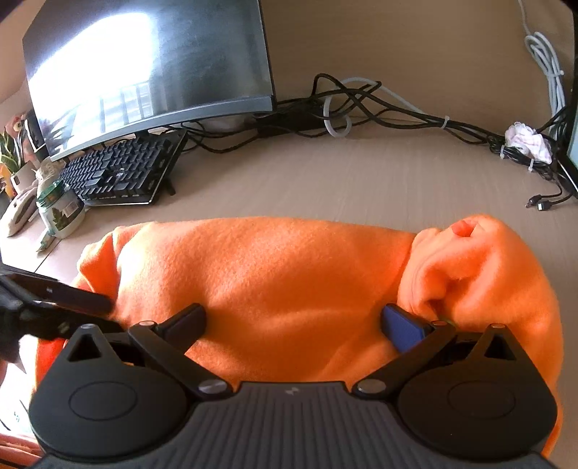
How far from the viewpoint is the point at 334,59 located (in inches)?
13.26

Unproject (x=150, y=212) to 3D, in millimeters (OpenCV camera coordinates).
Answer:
(-191, -45, 318)

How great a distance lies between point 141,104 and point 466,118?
474 mm

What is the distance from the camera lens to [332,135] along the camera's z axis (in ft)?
1.130

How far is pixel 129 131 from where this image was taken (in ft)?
1.062

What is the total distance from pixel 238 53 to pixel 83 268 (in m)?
0.241

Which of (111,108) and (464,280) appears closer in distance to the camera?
(464,280)

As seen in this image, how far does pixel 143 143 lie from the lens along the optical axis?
369mm

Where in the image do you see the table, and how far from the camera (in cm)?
(361, 180), 27.4 cm

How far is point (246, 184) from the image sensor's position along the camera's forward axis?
0.311 meters

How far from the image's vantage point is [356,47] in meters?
0.309

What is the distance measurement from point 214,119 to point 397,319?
0.456 m

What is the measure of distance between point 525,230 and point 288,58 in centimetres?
40.8

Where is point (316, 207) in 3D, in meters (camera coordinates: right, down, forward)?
(0.021, -0.037, 0.256)

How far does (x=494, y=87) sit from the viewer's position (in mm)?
258

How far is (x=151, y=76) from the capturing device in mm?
252

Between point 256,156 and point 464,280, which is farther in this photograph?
point 256,156

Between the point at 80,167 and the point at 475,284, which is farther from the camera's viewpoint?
the point at 80,167
